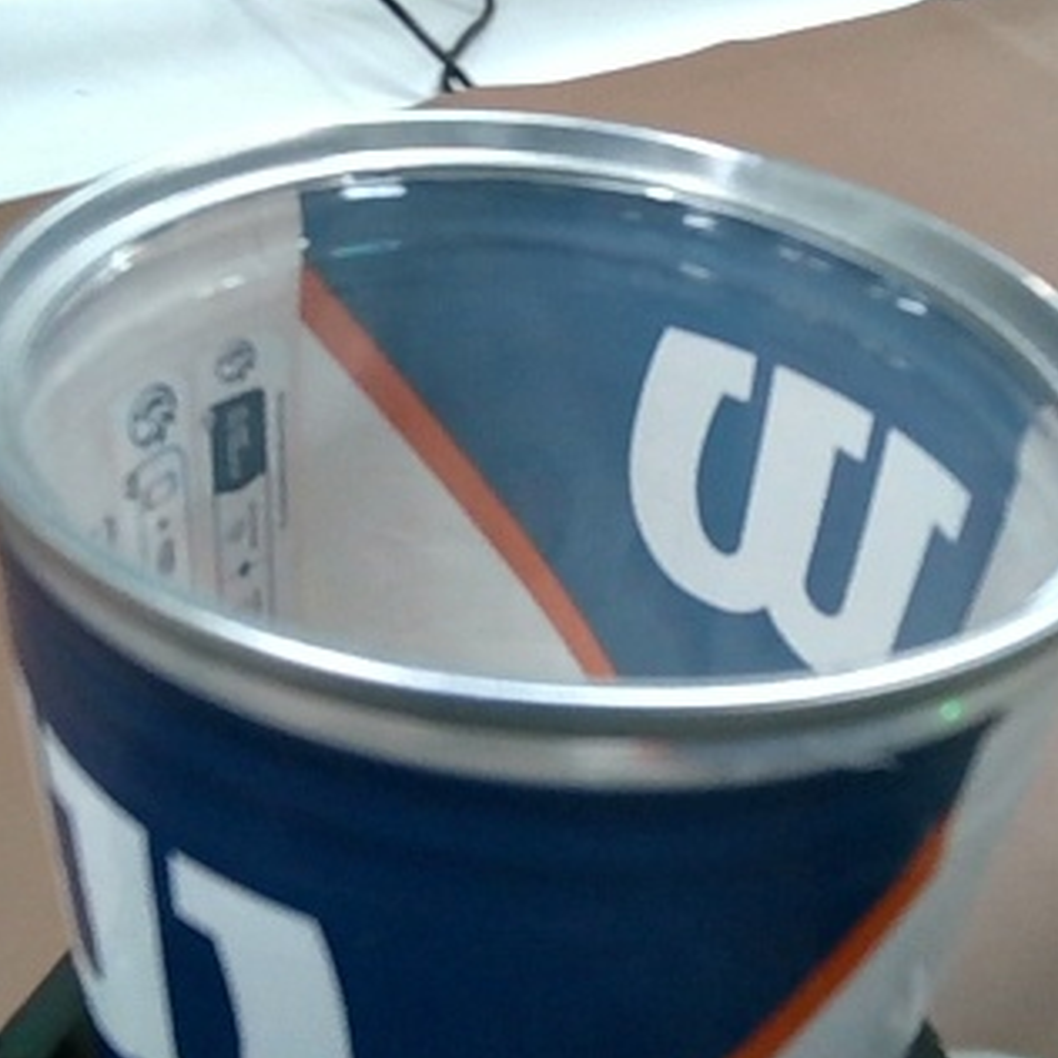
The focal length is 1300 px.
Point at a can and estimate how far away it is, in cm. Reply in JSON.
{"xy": [567, 540], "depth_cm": 17.1}
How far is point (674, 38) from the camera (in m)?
0.76
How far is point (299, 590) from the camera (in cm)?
16.3
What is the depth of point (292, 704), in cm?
8.2
